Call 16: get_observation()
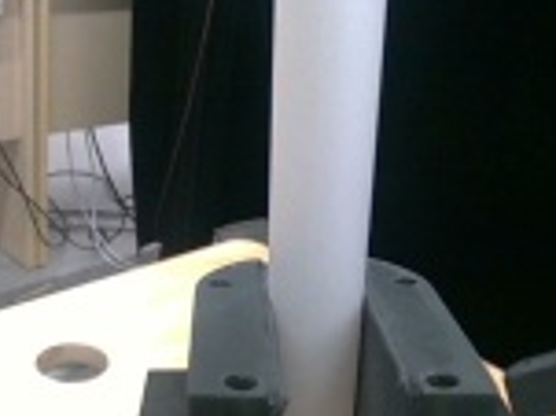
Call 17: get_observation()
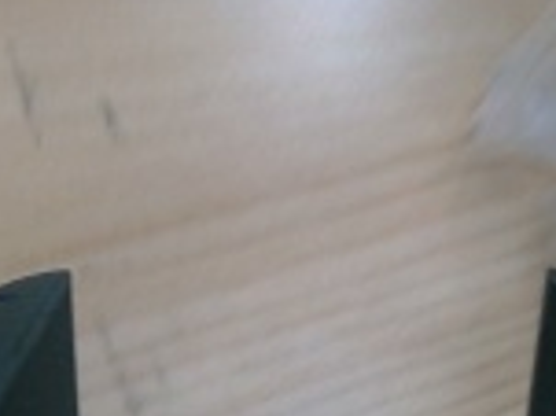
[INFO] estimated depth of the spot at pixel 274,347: 7.4 in
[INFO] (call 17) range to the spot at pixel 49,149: 8.5 in
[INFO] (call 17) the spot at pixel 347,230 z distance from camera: 8.5 in
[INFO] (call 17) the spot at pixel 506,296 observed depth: 8.2 in
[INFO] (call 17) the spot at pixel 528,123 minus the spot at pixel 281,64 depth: -1.4 in
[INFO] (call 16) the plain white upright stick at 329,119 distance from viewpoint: 3.6 in
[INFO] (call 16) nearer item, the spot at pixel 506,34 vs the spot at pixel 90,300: the spot at pixel 90,300
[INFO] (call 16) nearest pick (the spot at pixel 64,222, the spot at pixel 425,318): the spot at pixel 425,318
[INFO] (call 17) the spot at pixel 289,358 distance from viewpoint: 7.4 in
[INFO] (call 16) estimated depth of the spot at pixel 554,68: 49.2 in
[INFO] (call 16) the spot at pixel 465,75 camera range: 53.5 in
